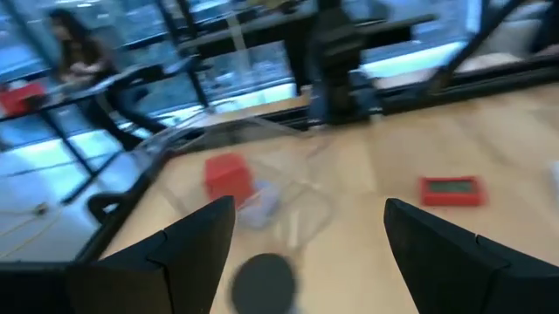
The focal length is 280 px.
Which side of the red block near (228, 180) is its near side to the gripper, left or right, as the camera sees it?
right
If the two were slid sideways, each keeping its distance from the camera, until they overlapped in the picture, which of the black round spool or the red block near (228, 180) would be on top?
the black round spool
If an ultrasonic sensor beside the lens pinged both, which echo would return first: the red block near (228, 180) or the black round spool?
the black round spool
